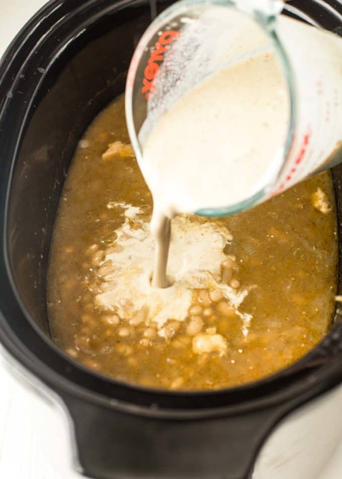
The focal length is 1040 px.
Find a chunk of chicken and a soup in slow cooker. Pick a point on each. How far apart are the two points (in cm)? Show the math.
Chunk of chicken: pixel (209, 343), depth ≈ 74.1 cm
Soup in slow cooker: pixel (208, 252), depth ≈ 79.6 cm
Gap across the image ≈ 6.4 cm
Depth gap = 79.6 - 74.1 = 5.5 cm
Distance = √(gap across the image² + depth gap²) = √(6.4² + 5.5²) = 8.4 cm
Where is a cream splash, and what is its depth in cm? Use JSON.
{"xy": [181, 269], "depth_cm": 78.7}
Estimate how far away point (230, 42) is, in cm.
73.3
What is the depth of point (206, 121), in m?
0.72
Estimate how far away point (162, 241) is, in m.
0.74
